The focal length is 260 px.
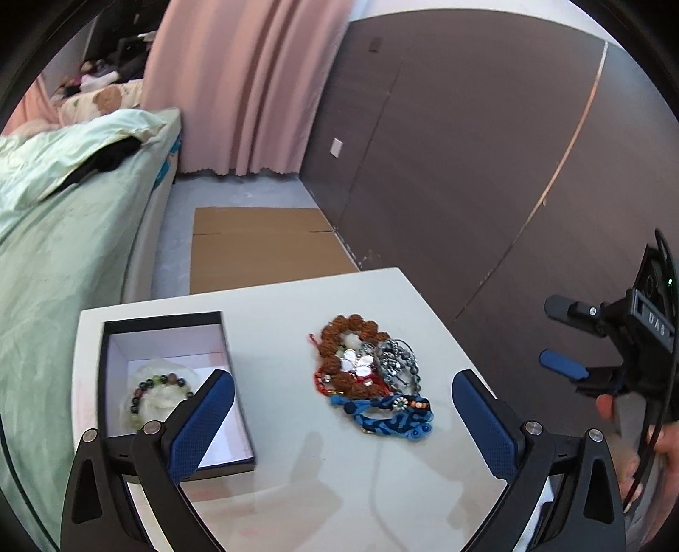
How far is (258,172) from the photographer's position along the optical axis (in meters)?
1.429

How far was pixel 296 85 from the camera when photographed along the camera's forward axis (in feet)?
3.580

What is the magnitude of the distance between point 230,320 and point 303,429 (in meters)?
0.129

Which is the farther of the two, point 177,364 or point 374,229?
point 374,229

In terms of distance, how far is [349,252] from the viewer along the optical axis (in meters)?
1.178

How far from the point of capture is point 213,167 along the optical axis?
1.284 m

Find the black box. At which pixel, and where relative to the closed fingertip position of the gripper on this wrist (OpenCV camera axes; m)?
(164, 323), offset (-0.136, -0.013, 0.036)

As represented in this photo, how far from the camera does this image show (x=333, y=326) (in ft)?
0.860

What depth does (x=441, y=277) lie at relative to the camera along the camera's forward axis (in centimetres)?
74.6

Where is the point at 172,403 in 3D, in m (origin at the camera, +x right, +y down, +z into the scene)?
(-0.132, 0.085, 0.161)

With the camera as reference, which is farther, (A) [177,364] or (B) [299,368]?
(B) [299,368]

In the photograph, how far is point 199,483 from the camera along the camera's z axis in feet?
0.446

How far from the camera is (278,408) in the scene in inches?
8.06

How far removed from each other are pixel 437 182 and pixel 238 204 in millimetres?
986

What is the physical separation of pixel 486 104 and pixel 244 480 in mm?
884

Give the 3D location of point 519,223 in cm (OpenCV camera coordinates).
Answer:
(42.7, -17.3, 50.5)

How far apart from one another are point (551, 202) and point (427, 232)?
1.335ft

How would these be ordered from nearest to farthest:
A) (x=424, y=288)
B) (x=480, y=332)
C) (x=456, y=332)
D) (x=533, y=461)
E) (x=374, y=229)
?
(x=533, y=461) → (x=480, y=332) → (x=456, y=332) → (x=424, y=288) → (x=374, y=229)
